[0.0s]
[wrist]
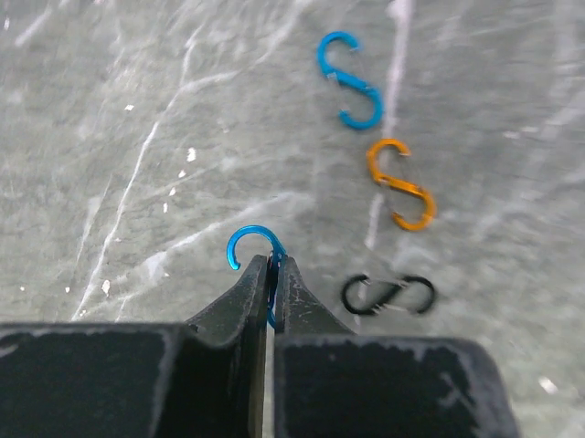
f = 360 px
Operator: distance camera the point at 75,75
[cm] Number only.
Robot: 18.0
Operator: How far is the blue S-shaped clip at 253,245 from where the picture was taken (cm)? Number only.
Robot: 19.0
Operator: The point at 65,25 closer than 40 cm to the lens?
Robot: Yes
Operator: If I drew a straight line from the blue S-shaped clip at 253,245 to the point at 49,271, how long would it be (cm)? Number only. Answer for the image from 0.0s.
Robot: 10.7
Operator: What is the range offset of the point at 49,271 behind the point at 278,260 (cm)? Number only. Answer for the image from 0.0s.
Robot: 5.0
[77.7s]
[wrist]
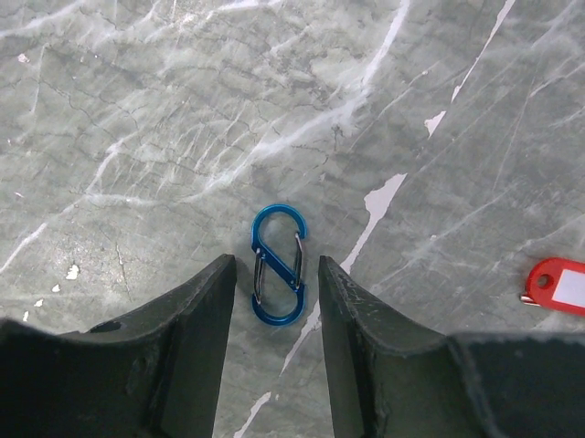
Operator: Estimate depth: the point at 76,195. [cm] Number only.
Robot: 15.0
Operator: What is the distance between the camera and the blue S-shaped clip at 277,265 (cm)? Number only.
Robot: 14.9
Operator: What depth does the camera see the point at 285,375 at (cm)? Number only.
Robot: 16.0
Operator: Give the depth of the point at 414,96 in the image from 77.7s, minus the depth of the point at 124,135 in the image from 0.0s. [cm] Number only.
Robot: -4.0
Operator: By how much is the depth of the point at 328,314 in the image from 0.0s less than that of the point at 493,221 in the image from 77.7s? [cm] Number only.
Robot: 6.3
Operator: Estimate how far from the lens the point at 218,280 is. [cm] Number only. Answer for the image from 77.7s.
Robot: 11.3
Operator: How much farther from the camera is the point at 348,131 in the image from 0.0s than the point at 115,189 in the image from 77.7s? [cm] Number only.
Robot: 4.0
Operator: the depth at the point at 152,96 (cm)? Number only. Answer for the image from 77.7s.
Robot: 14.4
